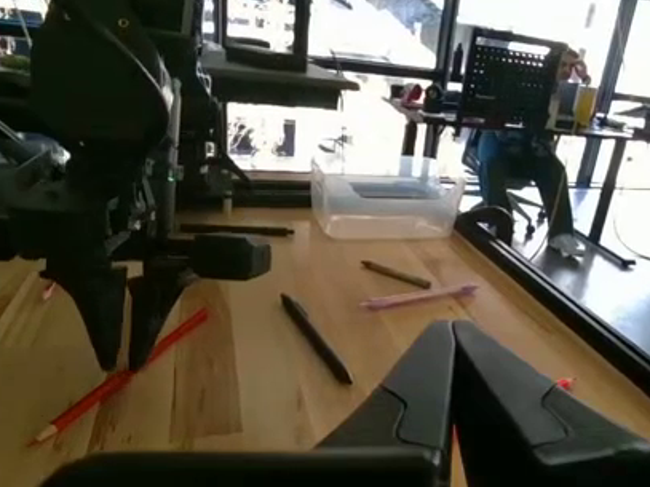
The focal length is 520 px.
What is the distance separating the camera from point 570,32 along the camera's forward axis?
12.378 ft

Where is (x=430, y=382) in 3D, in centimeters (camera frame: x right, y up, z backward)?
(1.5, -2.0, -7.4)

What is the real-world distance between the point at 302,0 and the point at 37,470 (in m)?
1.35

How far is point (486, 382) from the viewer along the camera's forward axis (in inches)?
2.89

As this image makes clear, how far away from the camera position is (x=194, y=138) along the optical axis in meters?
0.70

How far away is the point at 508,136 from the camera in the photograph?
3.14 m

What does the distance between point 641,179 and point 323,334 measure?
4.90 meters

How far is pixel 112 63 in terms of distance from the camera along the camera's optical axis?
10.86 inches

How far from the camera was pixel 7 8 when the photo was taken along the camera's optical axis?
126.24 inches

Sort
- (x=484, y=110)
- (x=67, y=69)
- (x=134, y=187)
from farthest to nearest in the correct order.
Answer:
(x=484, y=110) → (x=134, y=187) → (x=67, y=69)

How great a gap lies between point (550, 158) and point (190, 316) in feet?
10.12

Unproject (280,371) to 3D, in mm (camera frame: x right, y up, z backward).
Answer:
(-33, -99, -408)

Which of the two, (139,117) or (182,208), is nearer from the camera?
(139,117)

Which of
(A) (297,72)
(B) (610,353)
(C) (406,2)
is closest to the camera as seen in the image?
(B) (610,353)

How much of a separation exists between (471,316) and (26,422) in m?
0.37

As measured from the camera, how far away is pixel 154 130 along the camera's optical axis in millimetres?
290

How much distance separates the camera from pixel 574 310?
0.50 m

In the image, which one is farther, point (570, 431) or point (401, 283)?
point (401, 283)

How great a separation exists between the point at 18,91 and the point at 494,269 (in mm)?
876

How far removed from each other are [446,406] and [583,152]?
14.488ft

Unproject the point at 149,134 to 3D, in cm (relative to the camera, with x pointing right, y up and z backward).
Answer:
(-9.1, 5.7, -29.1)

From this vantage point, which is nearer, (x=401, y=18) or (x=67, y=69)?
(x=67, y=69)

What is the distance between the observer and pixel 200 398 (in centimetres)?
37.5
